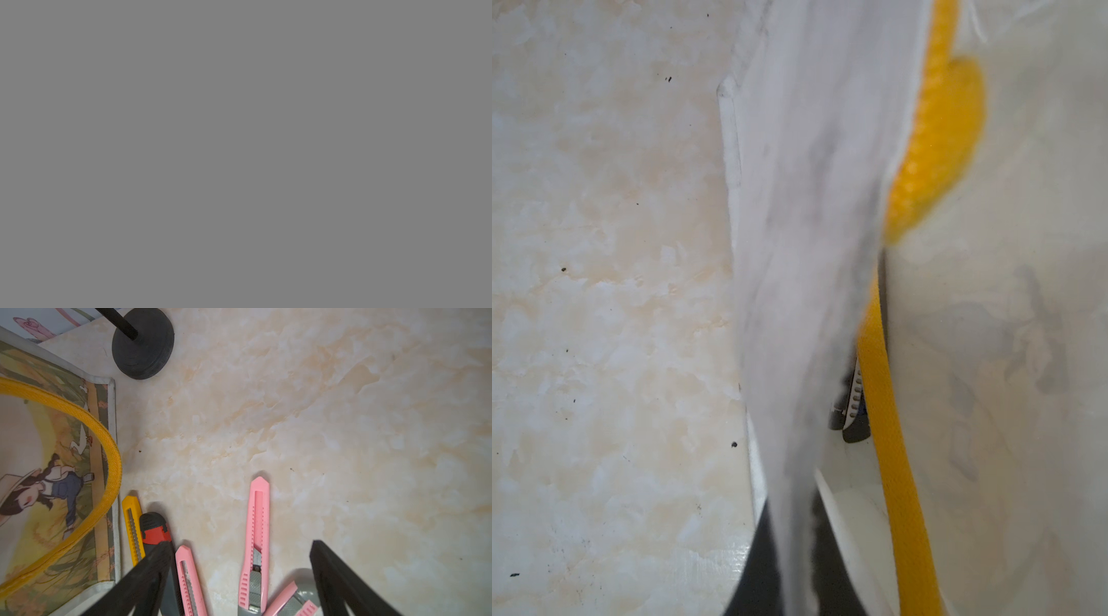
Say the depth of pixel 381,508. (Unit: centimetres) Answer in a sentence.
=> From the lens, pixel 381,508 is about 18.7 cm away.
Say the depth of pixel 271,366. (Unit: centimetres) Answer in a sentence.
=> From the lens, pixel 271,366 is about 23.3 cm away.
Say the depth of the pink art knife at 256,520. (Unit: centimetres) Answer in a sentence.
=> From the lens, the pink art knife at 256,520 is about 21.1 cm away.
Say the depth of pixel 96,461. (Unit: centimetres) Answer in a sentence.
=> From the lens, pixel 96,461 is about 27.0 cm away.
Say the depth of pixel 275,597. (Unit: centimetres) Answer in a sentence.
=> From the lens, pixel 275,597 is about 20.6 cm away.
